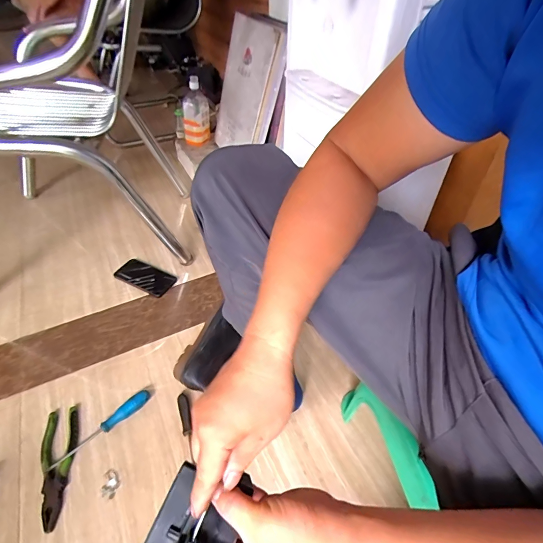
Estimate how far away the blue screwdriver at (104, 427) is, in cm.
66.1
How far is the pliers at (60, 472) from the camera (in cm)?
62.2
